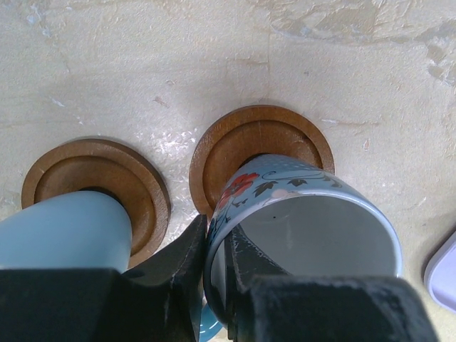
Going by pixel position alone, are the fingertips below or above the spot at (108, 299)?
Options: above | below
above
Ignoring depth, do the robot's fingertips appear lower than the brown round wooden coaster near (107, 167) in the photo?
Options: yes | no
yes
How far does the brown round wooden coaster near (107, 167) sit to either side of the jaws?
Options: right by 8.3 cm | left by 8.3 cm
left by 8.3 cm
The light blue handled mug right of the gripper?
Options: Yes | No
Yes
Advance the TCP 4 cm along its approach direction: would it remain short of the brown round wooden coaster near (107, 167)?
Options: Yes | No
Yes
